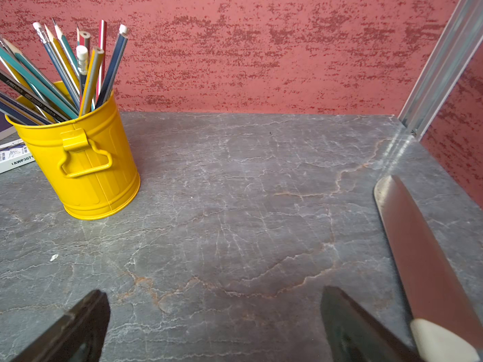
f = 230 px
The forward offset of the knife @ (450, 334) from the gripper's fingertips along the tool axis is 3.8 cm.
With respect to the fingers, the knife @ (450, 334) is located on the right.
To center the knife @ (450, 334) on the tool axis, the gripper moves 17.1 cm to the right and 8.2 cm down.
